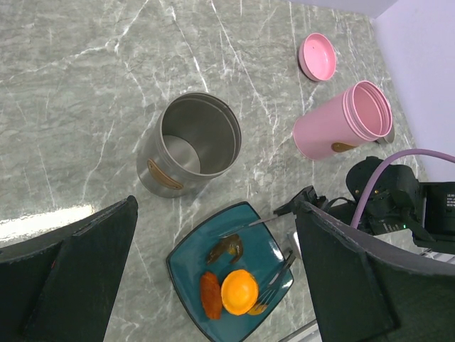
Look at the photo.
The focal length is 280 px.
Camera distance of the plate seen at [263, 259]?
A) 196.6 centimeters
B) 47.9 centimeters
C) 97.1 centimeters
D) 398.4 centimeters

B

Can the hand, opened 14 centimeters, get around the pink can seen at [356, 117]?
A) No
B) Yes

B

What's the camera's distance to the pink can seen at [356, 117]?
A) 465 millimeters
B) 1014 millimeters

A

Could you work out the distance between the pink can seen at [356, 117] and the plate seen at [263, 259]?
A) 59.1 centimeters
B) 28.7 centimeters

B

